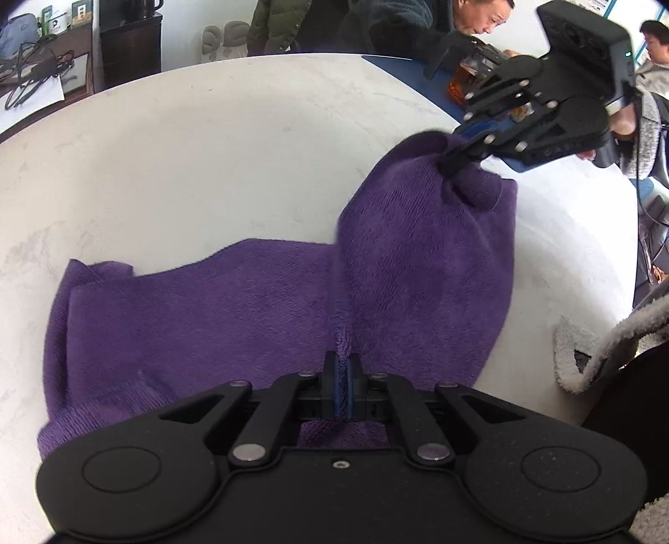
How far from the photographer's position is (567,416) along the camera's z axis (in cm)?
20.2

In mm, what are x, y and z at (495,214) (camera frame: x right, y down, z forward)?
(154, -73, 281)

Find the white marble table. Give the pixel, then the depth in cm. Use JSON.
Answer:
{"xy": [208, 146], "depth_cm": 25.1}

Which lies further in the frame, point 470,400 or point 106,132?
point 106,132

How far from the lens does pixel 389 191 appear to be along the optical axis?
0.678 ft

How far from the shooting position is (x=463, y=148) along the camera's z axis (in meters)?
0.216

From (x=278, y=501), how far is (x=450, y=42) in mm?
621

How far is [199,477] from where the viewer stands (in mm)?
47

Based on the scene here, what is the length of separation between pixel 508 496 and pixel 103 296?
0.212 m

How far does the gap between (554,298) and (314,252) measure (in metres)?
0.250

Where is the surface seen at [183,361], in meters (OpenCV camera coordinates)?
(-0.088, 0.041, 0.154)

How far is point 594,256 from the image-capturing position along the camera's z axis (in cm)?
35.1

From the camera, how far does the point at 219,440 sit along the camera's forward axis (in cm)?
6.7

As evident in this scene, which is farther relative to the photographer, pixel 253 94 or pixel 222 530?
pixel 253 94

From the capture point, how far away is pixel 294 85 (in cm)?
35.7

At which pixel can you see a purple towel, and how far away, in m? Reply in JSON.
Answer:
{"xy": [218, 309], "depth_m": 0.174}

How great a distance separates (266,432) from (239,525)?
0.030 m

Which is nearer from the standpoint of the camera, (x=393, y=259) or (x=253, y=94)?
(x=393, y=259)

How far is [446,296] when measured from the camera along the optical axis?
21.5 centimetres
